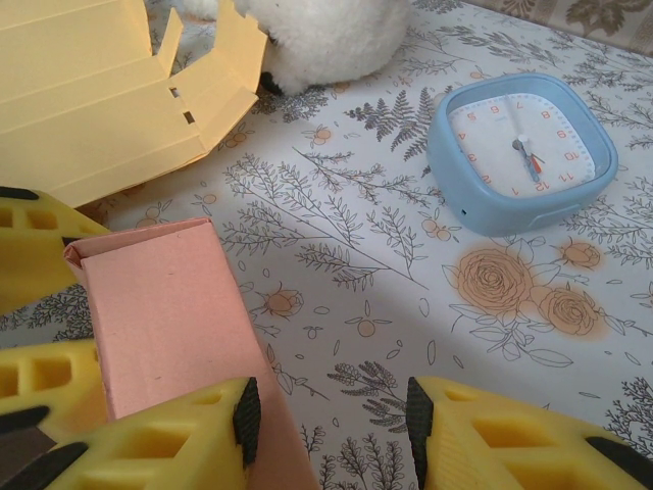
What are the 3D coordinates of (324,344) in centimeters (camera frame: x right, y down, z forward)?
(-0.2, 5.2, 20.6)

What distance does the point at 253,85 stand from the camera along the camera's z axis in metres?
0.270

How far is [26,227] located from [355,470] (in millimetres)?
165

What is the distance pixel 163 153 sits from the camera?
0.256 m

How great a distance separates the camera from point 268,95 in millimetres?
317

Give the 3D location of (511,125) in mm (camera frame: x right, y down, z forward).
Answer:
(110, -73, 240)

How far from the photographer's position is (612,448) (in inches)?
2.33

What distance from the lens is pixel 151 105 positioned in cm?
30.3

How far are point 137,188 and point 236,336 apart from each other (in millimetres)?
203

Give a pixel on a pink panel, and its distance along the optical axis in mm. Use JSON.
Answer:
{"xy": [163, 316], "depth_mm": 106}

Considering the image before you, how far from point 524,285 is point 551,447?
177 millimetres

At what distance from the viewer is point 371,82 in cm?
32.2

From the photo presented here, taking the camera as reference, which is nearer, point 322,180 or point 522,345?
point 522,345

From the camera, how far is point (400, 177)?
0.873 feet

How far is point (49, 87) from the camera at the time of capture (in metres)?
0.329

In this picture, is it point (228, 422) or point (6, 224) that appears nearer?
point (228, 422)

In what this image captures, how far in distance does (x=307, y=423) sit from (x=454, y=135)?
17.0cm

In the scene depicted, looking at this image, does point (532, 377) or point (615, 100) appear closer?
point (532, 377)
